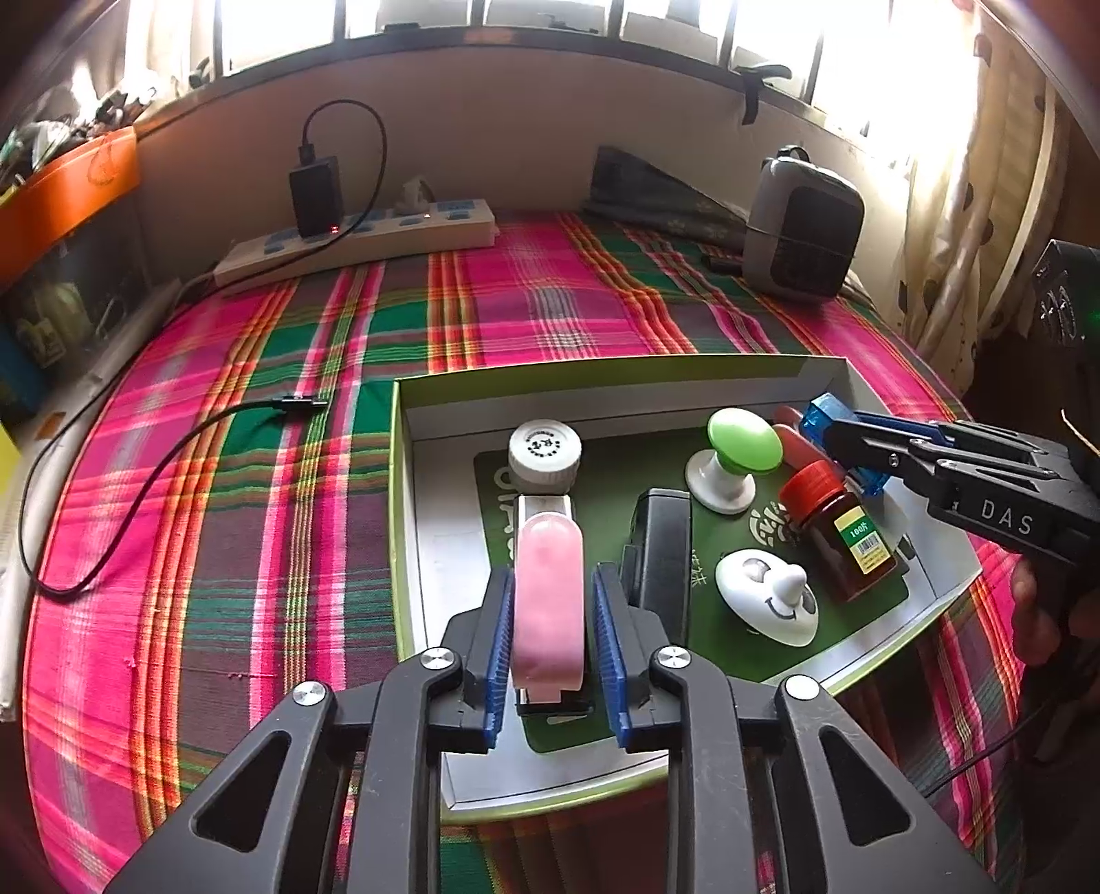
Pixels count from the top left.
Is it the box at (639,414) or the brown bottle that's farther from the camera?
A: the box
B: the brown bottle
A
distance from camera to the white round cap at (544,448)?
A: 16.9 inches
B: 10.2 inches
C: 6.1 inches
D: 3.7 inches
C
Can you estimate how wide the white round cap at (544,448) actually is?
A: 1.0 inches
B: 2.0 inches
A
